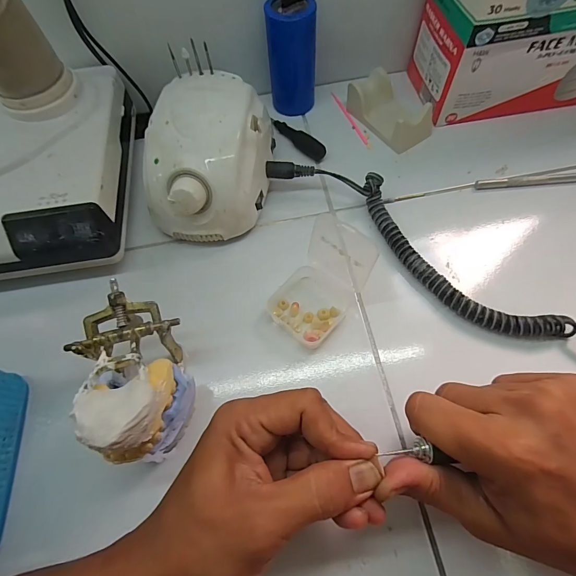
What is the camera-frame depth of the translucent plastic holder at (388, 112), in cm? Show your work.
Opposite edges: (354, 81), (423, 140)
Physical span parallel to the image plane ~ 9.9 cm
Span in pixels = sqrt((423 - 354)**2 + (140 - 81)**2) = 91 px
Focal length ~ 350 px
Distance = focal length * physical span / span in pixels = 350 * 9.9 / 91 = 38.1 cm
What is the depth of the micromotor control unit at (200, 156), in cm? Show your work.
Opposite edges: (208, 71), (208, 242)
Physical span parallel to the image plane ~ 15.7 cm
Span in pixels = 242 - 71 = 171 px
Distance = focal length * physical span / span in pixels = 350 * 15.7 / 171 = 32.1 cm
